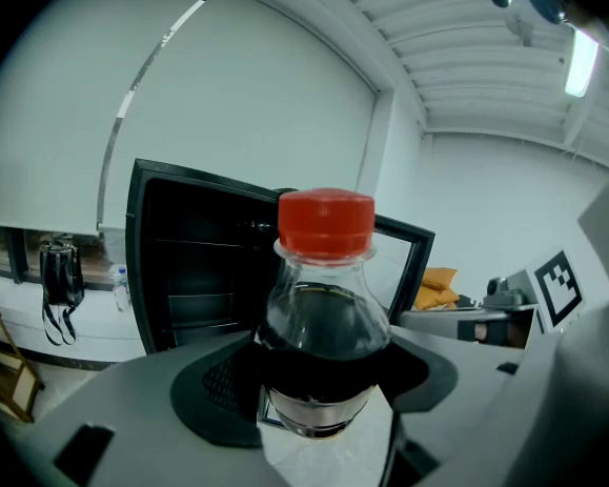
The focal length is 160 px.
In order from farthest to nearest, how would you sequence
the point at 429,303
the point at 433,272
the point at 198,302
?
the point at 433,272 > the point at 429,303 > the point at 198,302

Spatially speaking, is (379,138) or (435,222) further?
(435,222)

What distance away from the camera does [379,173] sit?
123.5 centimetres

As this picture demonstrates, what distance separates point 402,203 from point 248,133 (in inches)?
65.20

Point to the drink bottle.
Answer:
(323, 319)

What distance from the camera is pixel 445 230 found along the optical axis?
1533 mm

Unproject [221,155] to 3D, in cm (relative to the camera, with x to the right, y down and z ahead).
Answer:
(-45.0, -47.9, 75.6)

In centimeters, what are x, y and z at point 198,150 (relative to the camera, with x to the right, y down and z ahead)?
(-54.9, -48.0, 68.2)

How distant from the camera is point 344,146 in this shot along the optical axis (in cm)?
119.3

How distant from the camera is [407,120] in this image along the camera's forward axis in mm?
1330

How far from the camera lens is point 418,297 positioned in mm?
1307

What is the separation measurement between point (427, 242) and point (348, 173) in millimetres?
1144

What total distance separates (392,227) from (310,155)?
928mm

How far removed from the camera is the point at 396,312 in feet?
1.25

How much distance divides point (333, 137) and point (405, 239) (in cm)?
110.6

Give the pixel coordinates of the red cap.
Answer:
[325, 223]

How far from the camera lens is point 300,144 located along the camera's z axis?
98.8 cm

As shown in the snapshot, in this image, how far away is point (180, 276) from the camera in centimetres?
53.4

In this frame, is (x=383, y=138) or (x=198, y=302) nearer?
(x=198, y=302)
